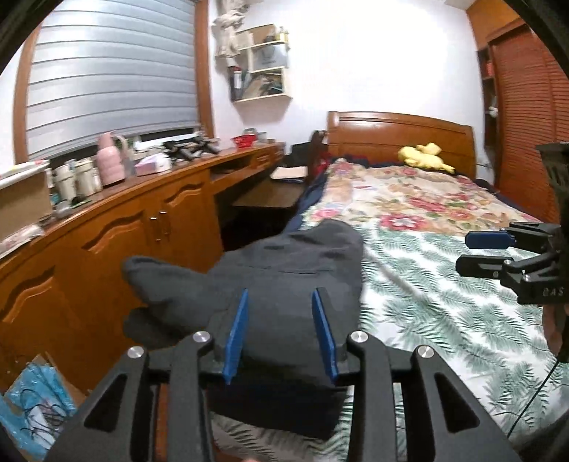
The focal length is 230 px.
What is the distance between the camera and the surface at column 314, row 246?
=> 379 mm
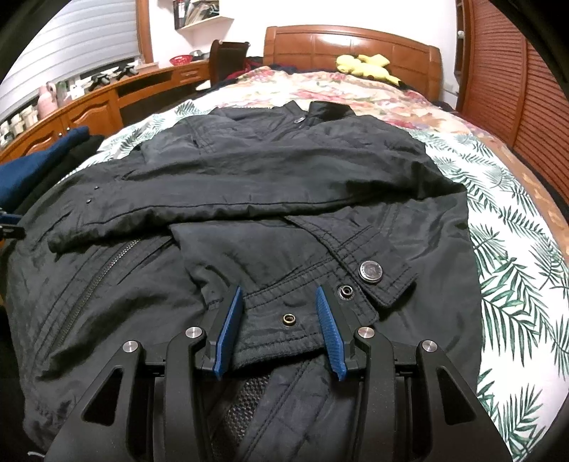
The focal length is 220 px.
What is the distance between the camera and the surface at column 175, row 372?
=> 53 mm
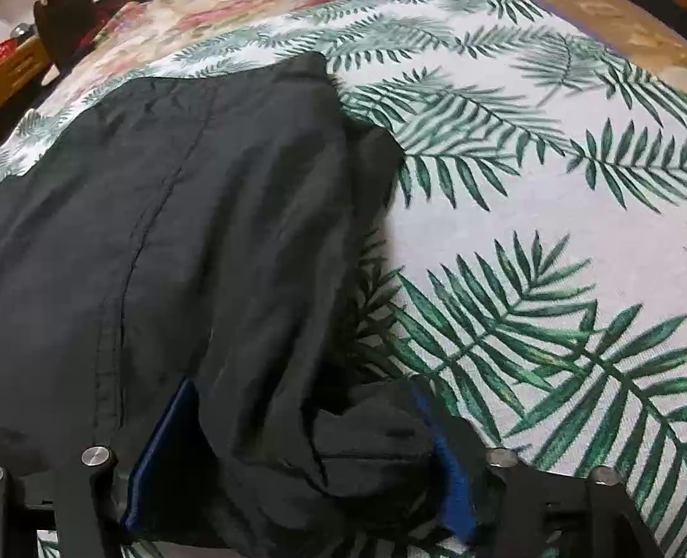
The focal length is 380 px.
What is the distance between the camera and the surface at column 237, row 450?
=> 94 mm
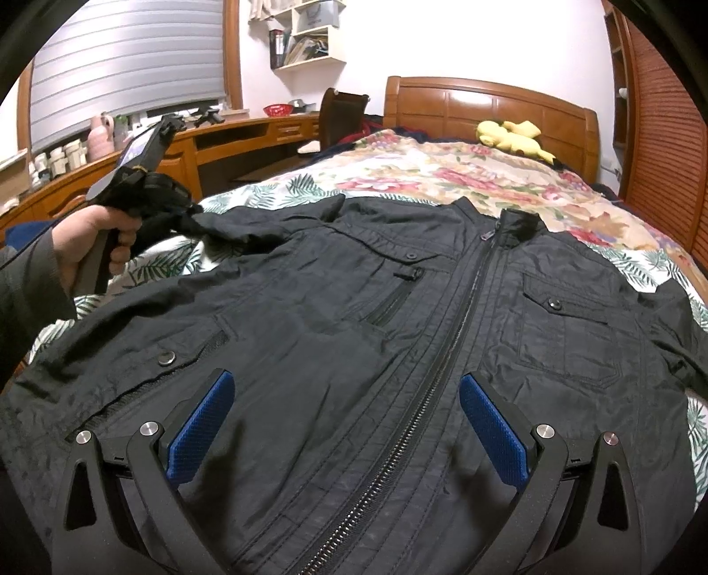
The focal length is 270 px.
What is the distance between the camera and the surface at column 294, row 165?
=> 1339 mm
